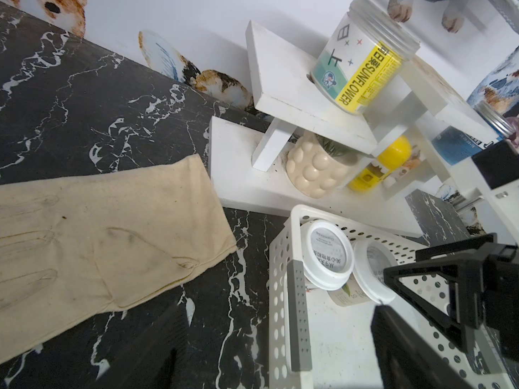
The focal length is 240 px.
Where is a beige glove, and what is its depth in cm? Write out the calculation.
Location: (65, 249)
Opposite edges: (33, 181), (92, 314)
Size in the image = √((92 − 33)² + (314 − 181)²) = 145 px
Real size ≈ 12.4 cm
Distance = focal length × real size ÷ size in the image = 240 × 12.4 ÷ 145 = 20.5 cm
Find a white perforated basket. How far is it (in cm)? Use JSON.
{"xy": [290, 386], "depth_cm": 18.9}
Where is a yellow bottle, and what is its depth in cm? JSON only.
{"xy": [395, 156], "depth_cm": 41.0}
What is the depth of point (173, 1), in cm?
35.7
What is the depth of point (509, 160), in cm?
19.6
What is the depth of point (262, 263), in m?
0.29
